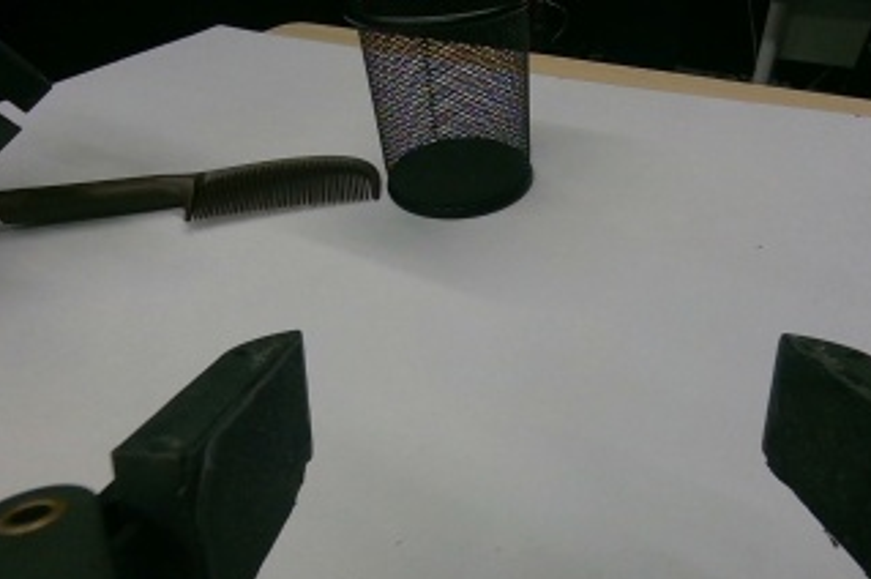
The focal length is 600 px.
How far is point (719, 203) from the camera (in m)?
0.306
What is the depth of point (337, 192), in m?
0.334
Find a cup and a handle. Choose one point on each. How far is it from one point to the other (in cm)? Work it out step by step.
Cup: pixel (443, 47), depth ≈ 25.4 cm
Handle: pixel (42, 206), depth ≈ 32.5 cm
Gap in the image plane ≈ 23.3 cm
Depth gap = 32.5 - 25.4 = 7.1 cm
Total distance = √(gap in the image plane² + depth gap²) = √(23.3² + 7.1²) = 24.4 cm
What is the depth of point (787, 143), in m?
0.348
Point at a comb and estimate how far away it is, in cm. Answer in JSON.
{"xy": [298, 184], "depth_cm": 33.5}
